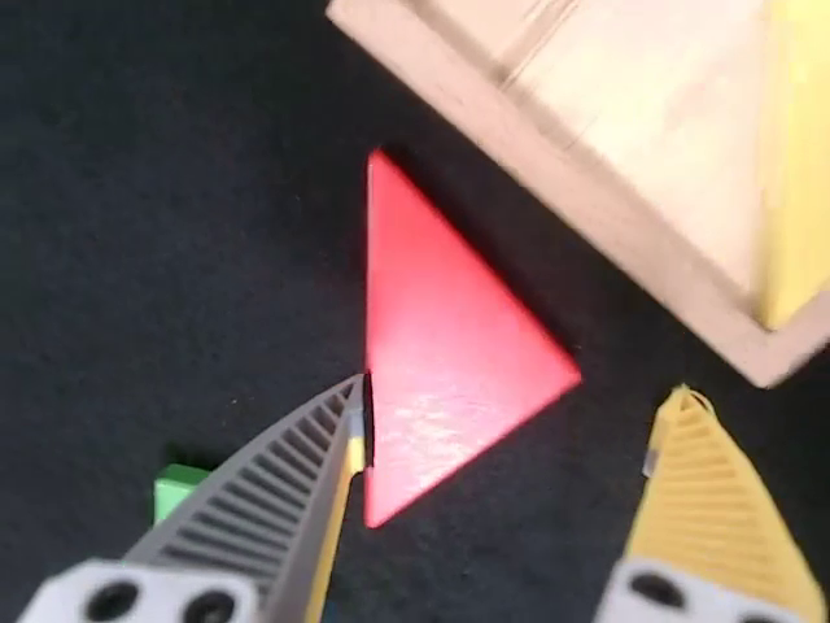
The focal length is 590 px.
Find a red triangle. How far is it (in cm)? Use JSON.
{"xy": [441, 352], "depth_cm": 13.5}
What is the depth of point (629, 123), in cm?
11.8
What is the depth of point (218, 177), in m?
0.133
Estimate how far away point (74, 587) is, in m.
0.069
